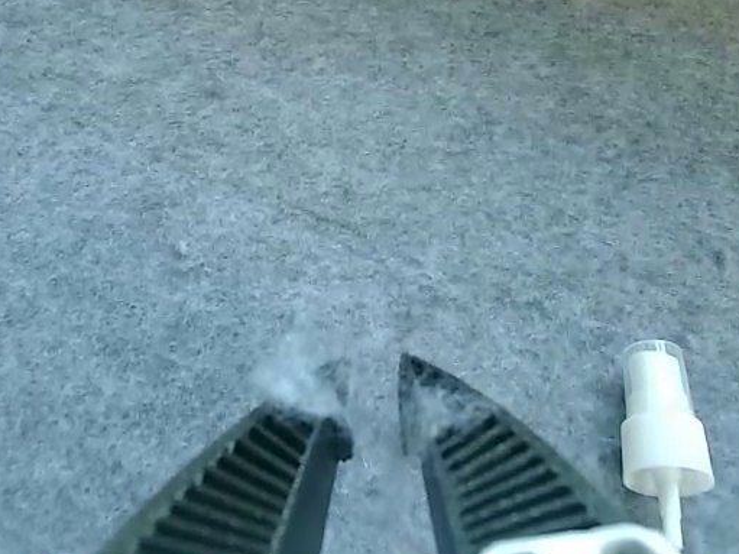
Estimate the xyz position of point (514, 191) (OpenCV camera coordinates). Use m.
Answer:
(0.055, -0.033, 0.247)

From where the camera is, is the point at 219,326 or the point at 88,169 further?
the point at 88,169

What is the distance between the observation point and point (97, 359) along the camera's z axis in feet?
0.678

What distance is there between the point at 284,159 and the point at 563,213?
109 millimetres

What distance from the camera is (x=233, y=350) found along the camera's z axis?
0.209m

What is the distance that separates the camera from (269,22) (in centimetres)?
30.8

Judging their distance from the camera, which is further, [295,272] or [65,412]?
[295,272]

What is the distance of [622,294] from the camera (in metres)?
0.220

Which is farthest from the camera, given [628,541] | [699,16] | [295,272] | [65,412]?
[699,16]

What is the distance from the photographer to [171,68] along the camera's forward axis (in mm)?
288

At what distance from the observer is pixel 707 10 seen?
313 mm

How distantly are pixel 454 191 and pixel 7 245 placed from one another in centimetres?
16.1

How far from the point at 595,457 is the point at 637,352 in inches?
1.40

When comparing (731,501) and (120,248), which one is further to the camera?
(120,248)

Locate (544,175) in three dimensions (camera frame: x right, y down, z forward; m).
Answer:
(0.068, -0.039, 0.252)

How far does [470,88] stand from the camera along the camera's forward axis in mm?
281

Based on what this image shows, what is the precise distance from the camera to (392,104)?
275mm

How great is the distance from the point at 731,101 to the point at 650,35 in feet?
0.171

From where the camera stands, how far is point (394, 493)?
182 millimetres

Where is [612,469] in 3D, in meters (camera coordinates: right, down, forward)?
(0.070, 0.055, 0.186)

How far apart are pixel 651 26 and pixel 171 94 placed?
0.732 feet

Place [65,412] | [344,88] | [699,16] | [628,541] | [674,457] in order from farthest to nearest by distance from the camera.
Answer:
[699,16] > [344,88] > [65,412] > [674,457] > [628,541]

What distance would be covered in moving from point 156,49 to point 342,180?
0.116 m
